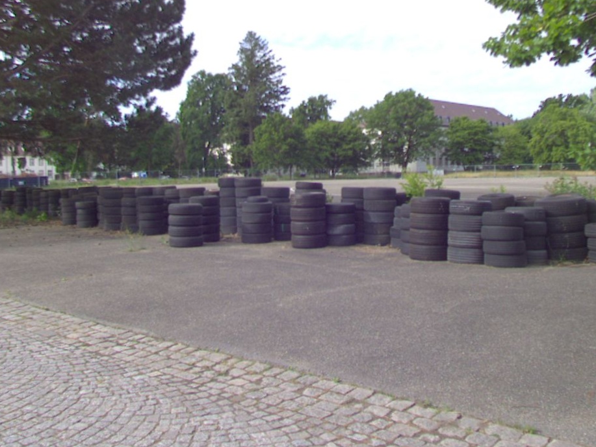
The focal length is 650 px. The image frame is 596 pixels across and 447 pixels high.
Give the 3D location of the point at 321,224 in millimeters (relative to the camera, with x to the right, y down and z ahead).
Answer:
(436, 10, 12152)

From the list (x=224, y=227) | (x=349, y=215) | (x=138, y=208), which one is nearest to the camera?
(x=349, y=215)

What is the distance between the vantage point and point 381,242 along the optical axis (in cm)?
1253

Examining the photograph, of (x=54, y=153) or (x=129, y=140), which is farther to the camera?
(x=54, y=153)

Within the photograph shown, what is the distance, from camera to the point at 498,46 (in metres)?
5.76

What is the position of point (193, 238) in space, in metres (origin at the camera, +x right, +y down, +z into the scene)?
(-2.04, 0.28, 12.73)

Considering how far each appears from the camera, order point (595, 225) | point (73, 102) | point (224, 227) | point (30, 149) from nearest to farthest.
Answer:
point (595, 225), point (224, 227), point (73, 102), point (30, 149)

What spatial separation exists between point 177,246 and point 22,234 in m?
7.26

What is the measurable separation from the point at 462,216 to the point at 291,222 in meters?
4.30

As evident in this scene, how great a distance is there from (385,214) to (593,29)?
24.4ft

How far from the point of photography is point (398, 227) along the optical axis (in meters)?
12.1

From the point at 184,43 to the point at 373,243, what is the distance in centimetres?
1136

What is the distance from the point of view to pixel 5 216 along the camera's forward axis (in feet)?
75.7

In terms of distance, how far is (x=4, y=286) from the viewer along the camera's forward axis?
30.0 ft

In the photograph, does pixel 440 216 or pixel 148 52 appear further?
pixel 148 52

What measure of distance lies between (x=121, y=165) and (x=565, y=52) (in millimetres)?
19080

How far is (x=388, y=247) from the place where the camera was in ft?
40.8

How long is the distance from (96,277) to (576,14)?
7.24 metres

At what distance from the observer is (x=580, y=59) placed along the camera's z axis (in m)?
5.37

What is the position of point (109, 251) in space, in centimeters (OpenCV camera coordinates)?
(-356, 50, 1235)

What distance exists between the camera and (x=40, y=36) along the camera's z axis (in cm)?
1579

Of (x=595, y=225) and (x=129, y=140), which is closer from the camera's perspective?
(x=595, y=225)

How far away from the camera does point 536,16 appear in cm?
540
